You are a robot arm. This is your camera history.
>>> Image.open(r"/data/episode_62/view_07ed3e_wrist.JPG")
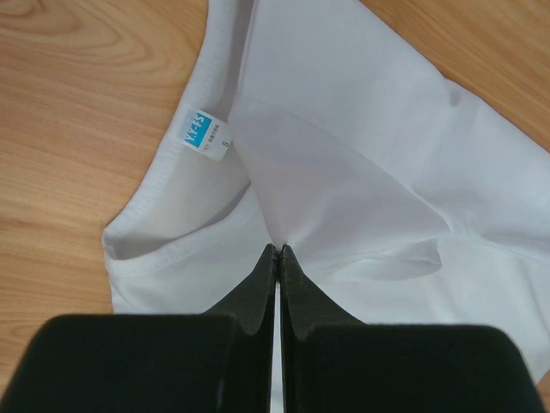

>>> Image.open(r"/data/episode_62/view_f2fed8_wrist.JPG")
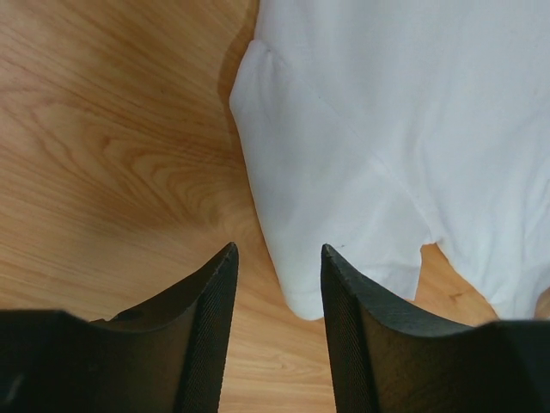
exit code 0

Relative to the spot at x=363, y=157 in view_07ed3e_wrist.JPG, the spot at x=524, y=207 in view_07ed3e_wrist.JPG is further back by 7 centimeters.
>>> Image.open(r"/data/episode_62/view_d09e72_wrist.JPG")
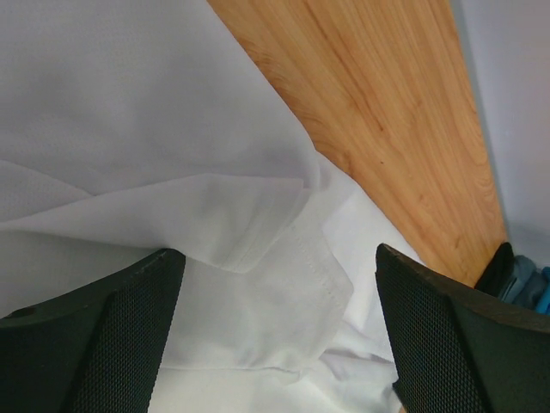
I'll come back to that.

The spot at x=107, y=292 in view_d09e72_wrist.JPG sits 9 centimeters from the camera.
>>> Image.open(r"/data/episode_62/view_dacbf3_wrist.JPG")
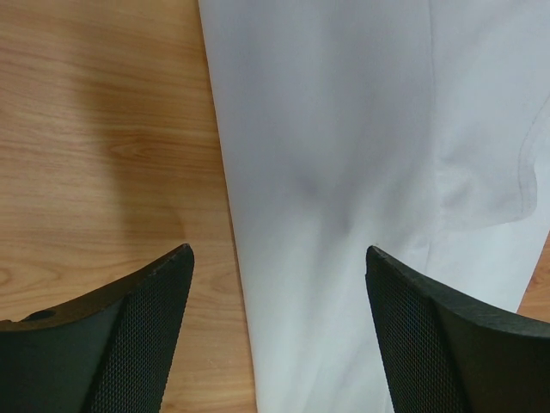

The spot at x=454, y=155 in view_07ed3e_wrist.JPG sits 27 centimeters from the camera.
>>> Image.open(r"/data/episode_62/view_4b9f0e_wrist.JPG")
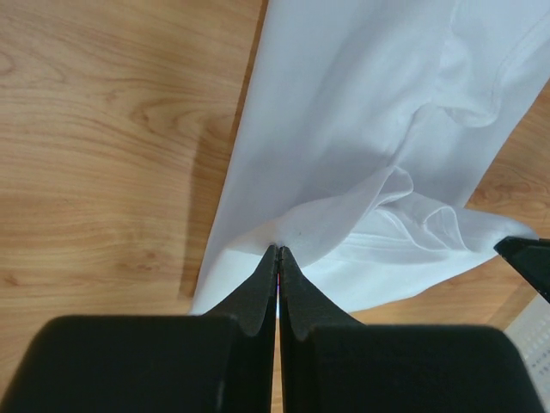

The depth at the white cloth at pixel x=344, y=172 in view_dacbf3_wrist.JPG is 17 centimeters.
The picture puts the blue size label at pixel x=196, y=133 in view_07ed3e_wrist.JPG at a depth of 21 centimeters.
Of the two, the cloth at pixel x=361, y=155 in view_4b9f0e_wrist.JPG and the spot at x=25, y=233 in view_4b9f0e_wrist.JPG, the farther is the cloth at pixel x=361, y=155 in view_4b9f0e_wrist.JPG.
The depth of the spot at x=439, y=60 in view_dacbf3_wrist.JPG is 15 centimeters.
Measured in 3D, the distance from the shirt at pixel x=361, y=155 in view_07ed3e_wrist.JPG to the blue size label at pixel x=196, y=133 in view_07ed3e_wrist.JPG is 12 centimeters.
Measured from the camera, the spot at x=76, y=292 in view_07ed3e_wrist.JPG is 23 centimeters away.
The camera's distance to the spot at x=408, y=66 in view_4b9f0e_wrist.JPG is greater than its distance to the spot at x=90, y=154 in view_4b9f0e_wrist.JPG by 3 centimeters.
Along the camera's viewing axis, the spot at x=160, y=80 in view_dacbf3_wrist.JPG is 12 centimeters out.
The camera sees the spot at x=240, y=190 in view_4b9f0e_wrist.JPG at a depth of 21 centimeters.
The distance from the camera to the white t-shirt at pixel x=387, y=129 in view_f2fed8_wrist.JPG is 18 centimeters.
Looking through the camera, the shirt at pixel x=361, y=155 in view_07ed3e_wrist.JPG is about 25 centimeters away.
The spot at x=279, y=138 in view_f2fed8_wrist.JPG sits 15 centimeters from the camera.
